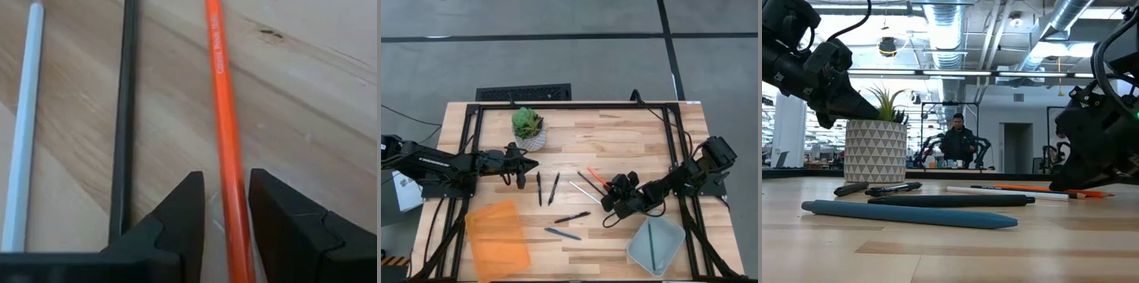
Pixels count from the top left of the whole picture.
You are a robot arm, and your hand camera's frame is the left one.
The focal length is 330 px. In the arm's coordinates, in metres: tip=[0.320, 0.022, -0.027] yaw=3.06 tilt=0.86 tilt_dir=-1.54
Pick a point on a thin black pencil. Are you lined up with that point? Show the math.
Thin black pencil: at (125, 93)
Where the gripper would land if lowered straight down: (228, 183)
Gap right in the picture: about -0.042 m
Gap up in the picture: about 0.043 m
Picture right, in the arm's axes = (cos(yaw), sin(yaw)) = (cos(3.06), sin(3.06)) = (-0.997, 0.082)
Picture up, in the arm's axes = (-sin(yaw), cos(yaw)) = (-0.082, -0.997)
Move = gap right * picture right + gap up * picture up = -0.042 * (-0.997, 0.082) + 0.043 * (-0.082, -0.997) = (0.038, -0.046) m
New position = tip + move = (0.320, 0.022) + (0.038, -0.046) = (0.358, -0.024) m
Length of the move = sqrt(0.038^2 + (-0.046)^2) = 0.060 m
Lined up (within 0.02 m)? 0.060 >= 0.02, so no
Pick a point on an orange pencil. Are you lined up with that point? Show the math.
Orange pencil: at (220, 102)
Where the gripper would land if lowered straight down: (228, 183)
Gap right in the picture: about -0.002 m
Gap up in the picture: about 0.032 m
Picture right, in the arm's axes = (cos(yaw), sin(yaw)) = (cos(3.06), sin(3.06)) = (-0.997, 0.082)
Picture up, in the arm's axes = (-sin(yaw), cos(yaw)) = (-0.082, -0.997)
Move = gap right * picture right + gap up * picture up = -0.002 * (-0.997, 0.082) + 0.032 * (-0.082, -0.997) = (-0.001, -0.032) m
New position = tip + move = (0.320, 0.022) + (-0.001, -0.032) = (0.319, -0.010) m
Length of the move = sqrt((-0.001)^2 + (-0.032)^2) = 0.032 m
Lined up (within 0.02 m)? 0.032 >= 0.02, so no
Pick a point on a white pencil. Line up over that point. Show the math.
White pencil: at (23, 134)
Where the gripper would land if lowered straight down: (228, 183)
Gap right in the picture: about -0.083 m
Gap up in the picture: about 0.025 m
Picture right, in the arm's axes = (cos(yaw), sin(yaw)) = (cos(3.06), sin(3.06)) = (-0.997, 0.082)
Picture up, in the arm's axes = (-sin(yaw), cos(yaw)) = (-0.082, -0.997)
Move = gap right * picture right + gap up * picture up = -0.083 * (-0.997, 0.082) + 0.025 * (-0.082, -0.997) = (0.081, -0.032) m
New position = tip + move = (0.320, 0.022) + (0.081, -0.032) = (0.401, -0.010) m
Length of the move = sqrt(0.081^2 + (-0.032)^2) = 0.087 m
Lined up before the move (within 0.02 m)? 0.087 >= 0.02, so no
